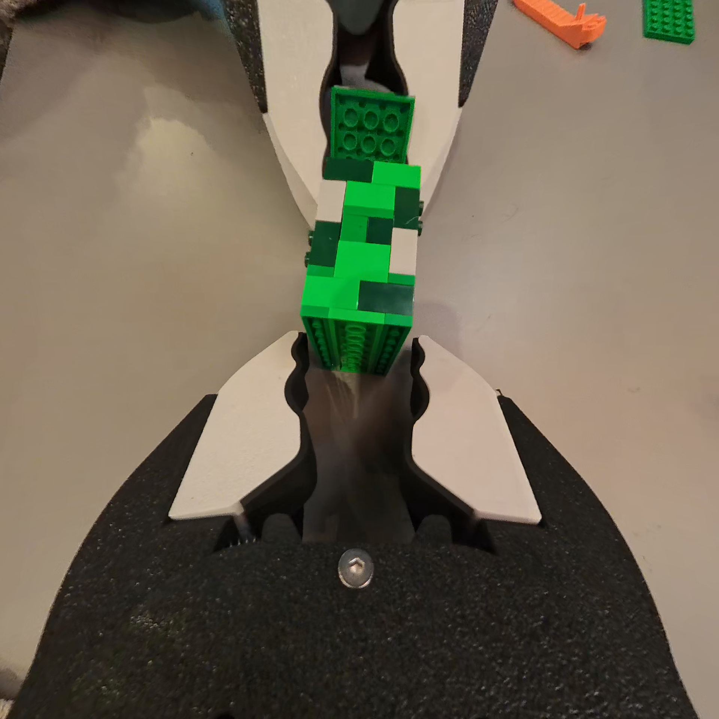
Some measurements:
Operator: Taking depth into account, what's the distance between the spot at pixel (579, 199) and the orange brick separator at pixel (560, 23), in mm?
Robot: 142 mm
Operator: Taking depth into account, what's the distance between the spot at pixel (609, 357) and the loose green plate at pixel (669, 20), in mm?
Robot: 264 mm
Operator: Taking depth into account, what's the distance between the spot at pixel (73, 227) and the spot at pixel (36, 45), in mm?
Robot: 154 mm
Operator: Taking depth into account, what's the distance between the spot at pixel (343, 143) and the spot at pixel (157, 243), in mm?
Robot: 115 mm
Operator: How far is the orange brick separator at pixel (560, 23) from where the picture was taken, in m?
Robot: 0.208 m
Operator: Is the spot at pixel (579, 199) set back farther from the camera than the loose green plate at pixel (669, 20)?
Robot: no
